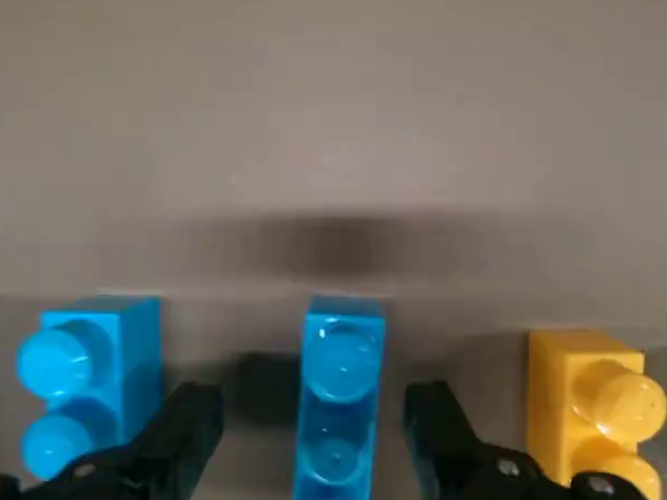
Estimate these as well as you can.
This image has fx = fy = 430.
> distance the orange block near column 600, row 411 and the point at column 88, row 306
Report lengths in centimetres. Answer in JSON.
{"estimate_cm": 20.5}
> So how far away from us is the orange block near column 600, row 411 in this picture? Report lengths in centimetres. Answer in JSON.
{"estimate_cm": 15.0}
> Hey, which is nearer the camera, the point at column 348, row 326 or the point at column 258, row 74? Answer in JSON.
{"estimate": "point at column 348, row 326"}
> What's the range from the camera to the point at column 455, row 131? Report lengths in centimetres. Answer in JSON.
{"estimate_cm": 19.5}
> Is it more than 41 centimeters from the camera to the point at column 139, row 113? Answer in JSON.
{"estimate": false}
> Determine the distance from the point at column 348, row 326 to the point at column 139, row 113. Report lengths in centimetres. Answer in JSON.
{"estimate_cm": 13.8}
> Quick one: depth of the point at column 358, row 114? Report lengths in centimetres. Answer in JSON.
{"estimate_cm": 19.6}
